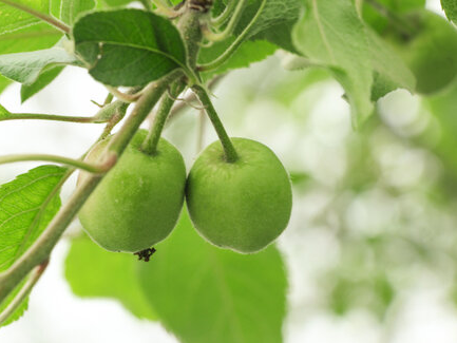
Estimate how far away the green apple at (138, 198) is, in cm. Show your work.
Edges: (177, 149), (104, 248)
Real span ≈ 3.3 cm
Apparent span = √((177 - 104)² + (248 - 149)²) = 123 px
Focal length ≈ 2390 px
Distance from the camera = focal length × real span / apparent span = 2390 × 3.3 / 123 = 64.1 cm
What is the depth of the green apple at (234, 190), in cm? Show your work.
Edges: (239, 137), (239, 253)
Real span ≈ 3.2 cm
Apparent span = 253 - 137 = 116 px
Distance from the camera = focal length × real span / apparent span = 2390 × 3.2 / 116 = 65.9 cm
